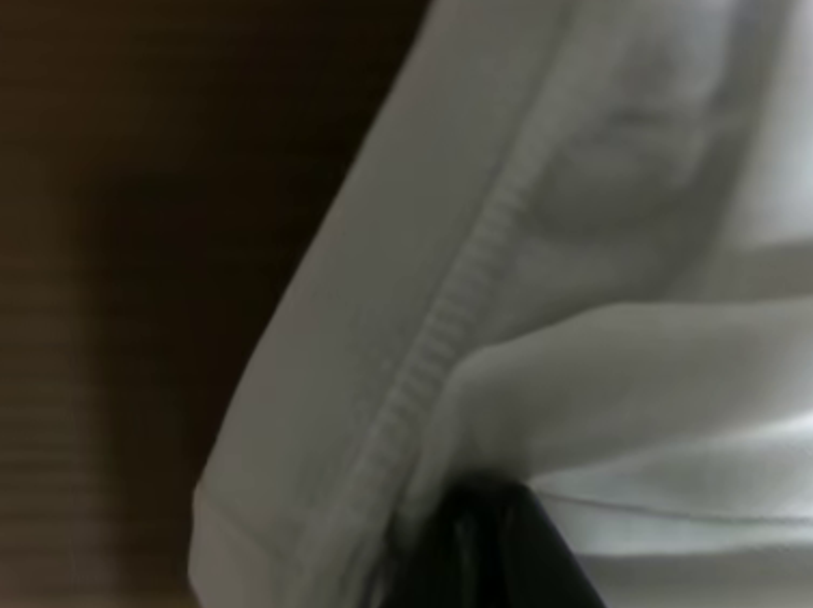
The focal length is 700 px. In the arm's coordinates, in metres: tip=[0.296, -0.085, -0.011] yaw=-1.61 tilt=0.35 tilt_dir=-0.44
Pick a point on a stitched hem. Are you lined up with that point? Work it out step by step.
Stitched hem: pixel (443, 348)
Going straight down, the gripper lands at: (478, 512)
Offset right in the image ≈ -0.005 m
Offset up in the image ≈ 0.024 m
Image right, in the arm's axes = (cos(yaw), sin(yaw)) = (cos(-1.61), sin(-1.61)) = (-0.039, -0.999)
Image up, in the arm's axes = (-sin(yaw), cos(yaw)) = (0.999, -0.039)
Move = offset right × image right + offset up × image up = -0.005 × (-0.039, -0.999) + 0.024 × (0.999, -0.039) = (0.024, 0.004) m
Goal = tip + move = (0.296, -0.085) + (0.024, 0.004) = (0.320, -0.081) m
Distance to move = √(0.024² + 0.004²) = 0.024 m
Lined up (within 0.02 m)? 0.024 ≥ 0.02, so no
